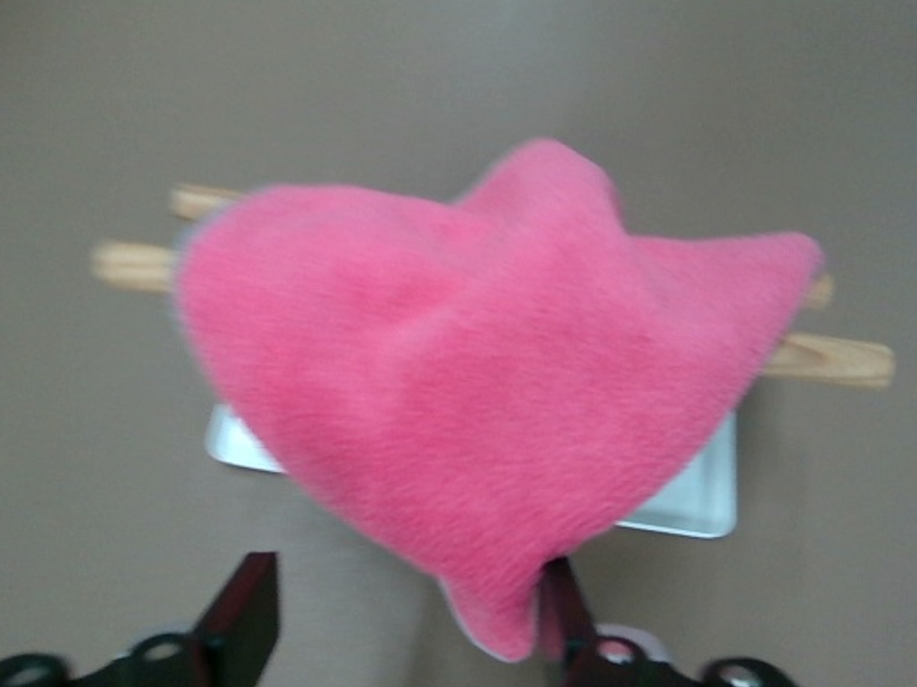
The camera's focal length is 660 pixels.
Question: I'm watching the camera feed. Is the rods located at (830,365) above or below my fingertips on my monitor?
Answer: Above

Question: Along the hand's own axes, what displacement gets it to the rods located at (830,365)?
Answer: Right: 12.0 cm, up: 5.0 cm and forward: 3.0 cm

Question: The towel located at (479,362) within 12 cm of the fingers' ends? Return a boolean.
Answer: True

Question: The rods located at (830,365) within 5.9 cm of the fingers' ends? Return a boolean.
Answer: False

